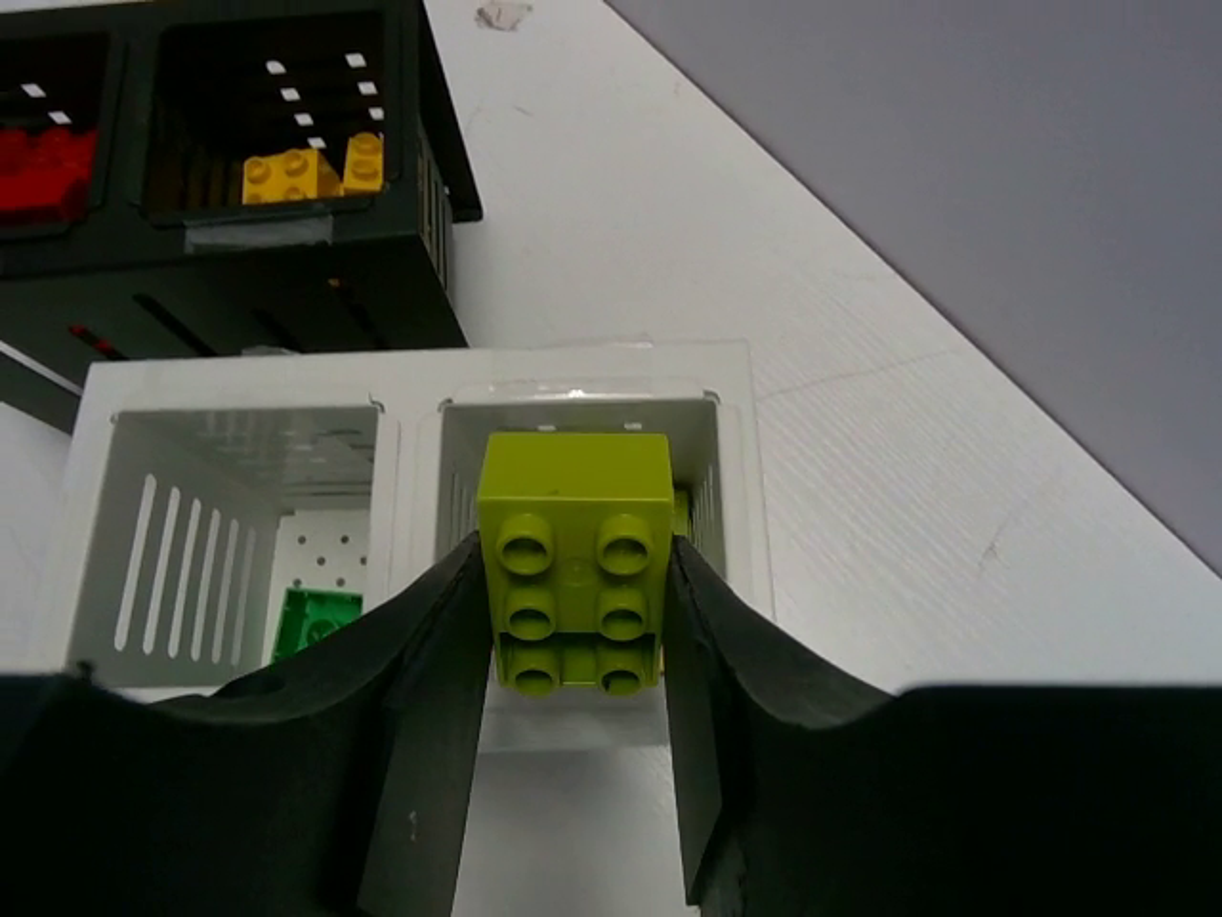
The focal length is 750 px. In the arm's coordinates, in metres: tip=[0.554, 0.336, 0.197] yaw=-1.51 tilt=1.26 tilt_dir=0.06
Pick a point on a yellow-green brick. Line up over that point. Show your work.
Yellow-green brick: pixel (575, 505)
Where the gripper would land: (580, 552)
Offset right in the picture ≈ 0.000 m
Offset up in the picture ≈ 0.001 m
Picture right, in the arm's axes = (cos(yaw), sin(yaw)) = (cos(-1.51), sin(-1.51)) = (0.061, -0.998)
Picture up, in the arm's axes = (-sin(yaw), cos(yaw)) = (0.998, 0.061)
Move = offset right · picture right + offset up · picture up = 0.000 · (0.061, -0.998) + 0.001 · (0.998, 0.061) = (0.001, 0.000) m
New position = tip + move = (0.554, 0.336) + (0.001, 0.000) = (0.555, 0.336) m
Length of the move = √(0.001² + 0.000²) = 0.001 m
Lined up already (within 0.02 m)? 0.001 < 0.02, so yes
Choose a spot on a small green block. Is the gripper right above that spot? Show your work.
Small green block: pixel (312, 616)
Where the gripper would land: (580, 552)
Offset right in the picture ≈ -0.106 m
Offset up in the picture ≈ 0.010 m (as if seen from straight overhead; perspective puts the point's pixel below the landing spot)
Picture right, in the arm's axes = (cos(yaw), sin(yaw)) = (cos(-1.51), sin(-1.51)) = (0.061, -0.998)
Picture up, in the arm's axes = (-sin(yaw), cos(yaw)) = (0.998, 0.061)
Move = offset right · picture right + offset up · picture up = -0.106 · (0.061, -0.998) + 0.010 · (0.998, 0.061) = (0.004, 0.106) m
New position = tip + move = (0.554, 0.336) + (0.004, 0.106) = (0.558, 0.442) m
Length of the move = √(0.004² + 0.106²) = 0.106 m
Lined up (within 0.02 m)? 0.106 ≥ 0.02, so no
